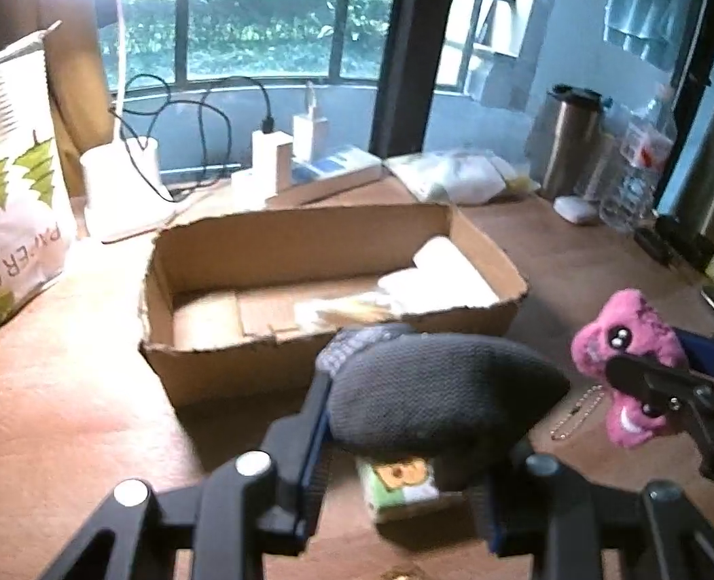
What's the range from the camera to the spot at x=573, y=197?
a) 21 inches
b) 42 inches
a)
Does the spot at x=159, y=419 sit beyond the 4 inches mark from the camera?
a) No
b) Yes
b)
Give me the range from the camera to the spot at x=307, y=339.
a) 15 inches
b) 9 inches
b)
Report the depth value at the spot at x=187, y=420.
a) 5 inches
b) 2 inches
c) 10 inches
c)
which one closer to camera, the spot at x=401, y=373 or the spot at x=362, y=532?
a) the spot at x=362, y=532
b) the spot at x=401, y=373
b)
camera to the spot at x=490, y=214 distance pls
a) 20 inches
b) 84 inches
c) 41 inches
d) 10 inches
a)
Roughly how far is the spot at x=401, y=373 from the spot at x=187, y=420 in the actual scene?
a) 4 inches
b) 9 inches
b)
